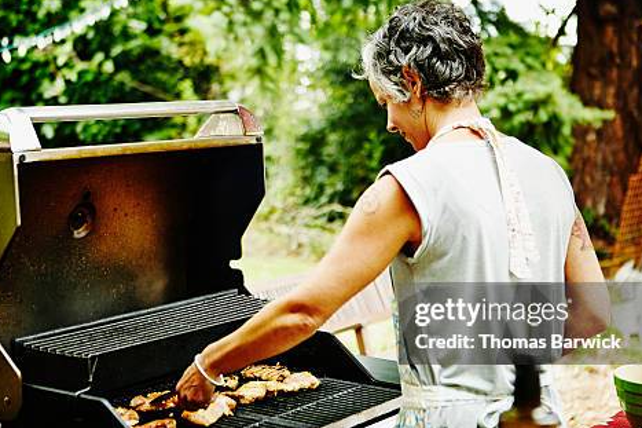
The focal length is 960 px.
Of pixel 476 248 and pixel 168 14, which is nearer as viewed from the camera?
pixel 476 248

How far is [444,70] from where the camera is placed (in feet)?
6.47

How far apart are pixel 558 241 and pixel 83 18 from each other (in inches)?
233

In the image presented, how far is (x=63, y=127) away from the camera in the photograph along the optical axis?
8.57 meters

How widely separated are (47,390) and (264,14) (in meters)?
6.16

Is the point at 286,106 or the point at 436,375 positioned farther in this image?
the point at 286,106

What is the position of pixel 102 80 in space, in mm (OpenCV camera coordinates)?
(-1975, -1205, 8736)

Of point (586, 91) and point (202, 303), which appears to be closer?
point (202, 303)

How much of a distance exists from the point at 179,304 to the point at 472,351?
1.06 metres

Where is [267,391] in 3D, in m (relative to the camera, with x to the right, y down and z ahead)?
(-0.14, 0.46, 2.49)

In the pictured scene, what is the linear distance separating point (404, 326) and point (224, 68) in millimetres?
7681

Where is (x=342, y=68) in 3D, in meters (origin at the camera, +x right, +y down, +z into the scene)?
(0.22, -1.44, 9.56)

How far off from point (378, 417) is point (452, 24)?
97 cm

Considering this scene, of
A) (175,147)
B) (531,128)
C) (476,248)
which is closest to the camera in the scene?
(476,248)

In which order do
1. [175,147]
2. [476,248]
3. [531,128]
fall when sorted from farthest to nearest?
[531,128] → [175,147] → [476,248]

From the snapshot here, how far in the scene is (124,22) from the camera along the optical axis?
863 centimetres

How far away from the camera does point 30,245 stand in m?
2.38

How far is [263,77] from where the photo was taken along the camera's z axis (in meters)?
8.38

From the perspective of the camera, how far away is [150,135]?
879 centimetres

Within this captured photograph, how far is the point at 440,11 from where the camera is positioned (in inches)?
79.1

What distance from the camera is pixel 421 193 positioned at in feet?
5.99

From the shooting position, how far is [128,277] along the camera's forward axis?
2.68 meters

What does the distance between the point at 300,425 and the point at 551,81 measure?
22.7ft
